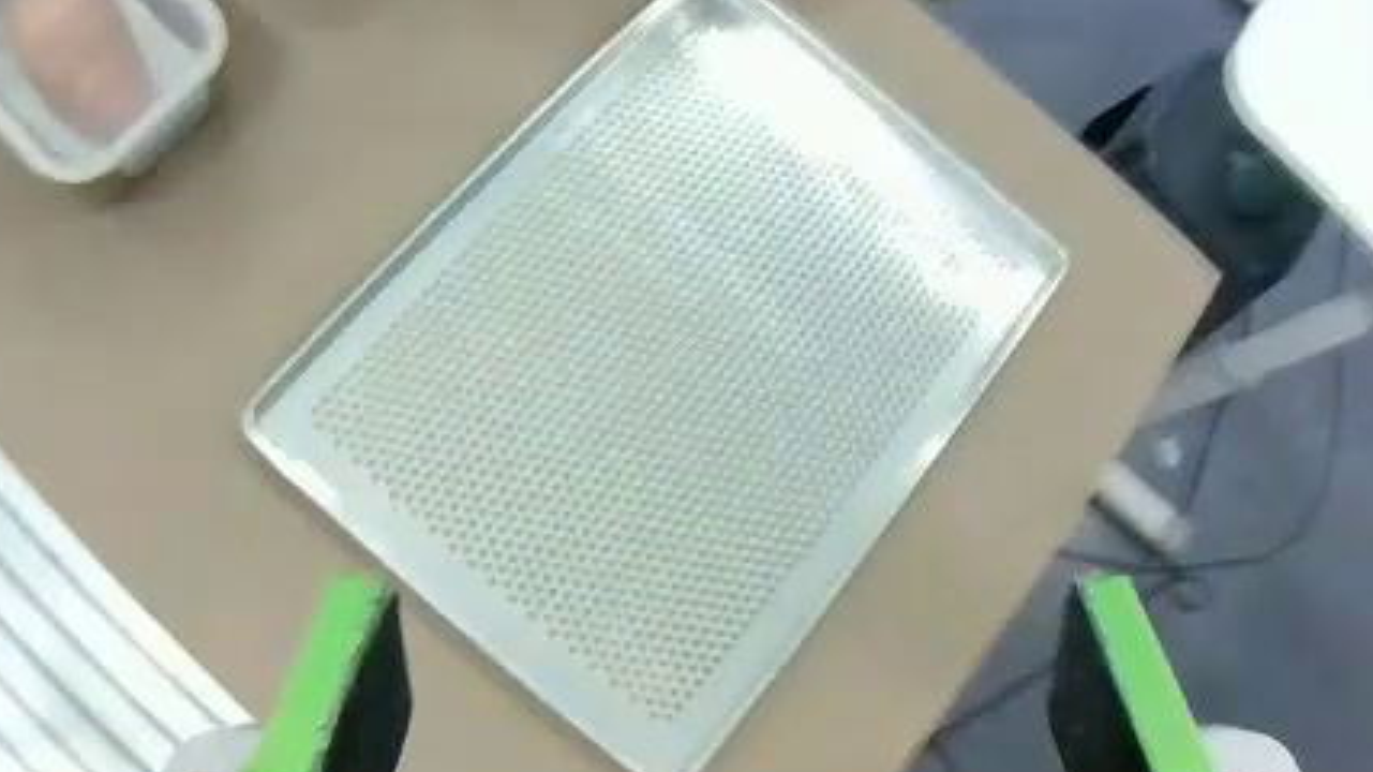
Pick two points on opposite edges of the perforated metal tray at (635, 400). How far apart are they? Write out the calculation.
True size ≈ 30.7 cm
Opposite edges: (464, 184), (874, 536)
Size in the image = √((874 − 464)² + (536 − 184)²) = 540 px
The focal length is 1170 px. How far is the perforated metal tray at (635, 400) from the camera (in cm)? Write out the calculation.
Distance = focal length × true size ÷ size in the image = 1170 × 30.7 ÷ 540 = 66.5 cm
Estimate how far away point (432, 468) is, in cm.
60.7
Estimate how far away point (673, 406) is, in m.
0.645
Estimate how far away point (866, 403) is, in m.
0.669
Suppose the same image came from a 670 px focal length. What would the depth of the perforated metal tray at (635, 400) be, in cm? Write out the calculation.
Distance = focal length × true size ÷ size in the image = 670 × 30.7 ÷ 540 = 38.1 cm
